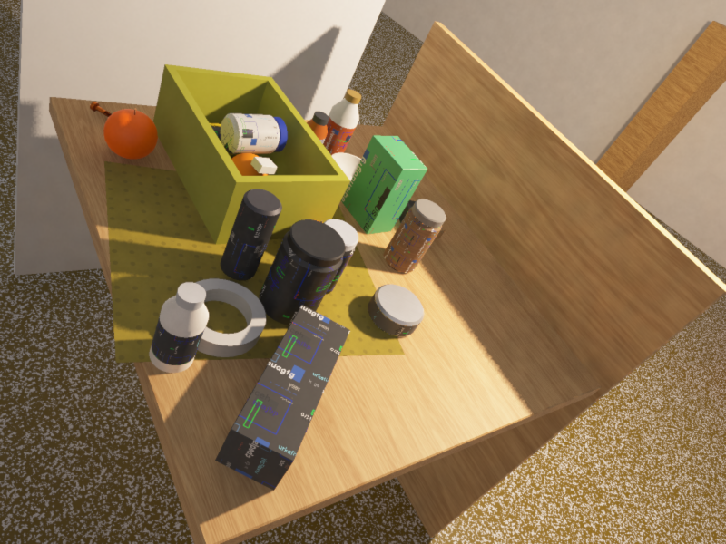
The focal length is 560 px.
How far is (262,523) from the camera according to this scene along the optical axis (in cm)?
58.5

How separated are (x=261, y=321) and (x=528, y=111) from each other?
65.9cm

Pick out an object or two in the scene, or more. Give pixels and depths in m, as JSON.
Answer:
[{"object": "jar", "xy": [301, 269], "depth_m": 0.717}, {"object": "bottle", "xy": [342, 122], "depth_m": 1.090}, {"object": "box", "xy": [284, 400], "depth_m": 0.621}]

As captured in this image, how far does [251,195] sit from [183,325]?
0.694 feet

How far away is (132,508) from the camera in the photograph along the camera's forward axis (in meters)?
1.16

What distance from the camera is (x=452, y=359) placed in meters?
0.88

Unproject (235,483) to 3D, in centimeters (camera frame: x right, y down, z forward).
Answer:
(-13.7, 22.7, 60.3)

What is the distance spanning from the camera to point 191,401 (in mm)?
650

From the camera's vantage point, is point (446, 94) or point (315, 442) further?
point (446, 94)

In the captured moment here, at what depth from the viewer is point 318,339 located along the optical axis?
2.314 ft

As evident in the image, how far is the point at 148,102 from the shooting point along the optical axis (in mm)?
1254

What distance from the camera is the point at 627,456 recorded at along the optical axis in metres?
1.90

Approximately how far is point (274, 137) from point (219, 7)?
17.15 inches

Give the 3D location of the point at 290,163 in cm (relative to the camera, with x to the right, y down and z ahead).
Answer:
(-12.8, -19.3, 100.2)

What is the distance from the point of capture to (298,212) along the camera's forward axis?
0.89m

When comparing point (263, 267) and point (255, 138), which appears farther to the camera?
point (255, 138)

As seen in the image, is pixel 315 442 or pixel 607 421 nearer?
pixel 315 442

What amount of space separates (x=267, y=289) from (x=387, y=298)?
19.6cm
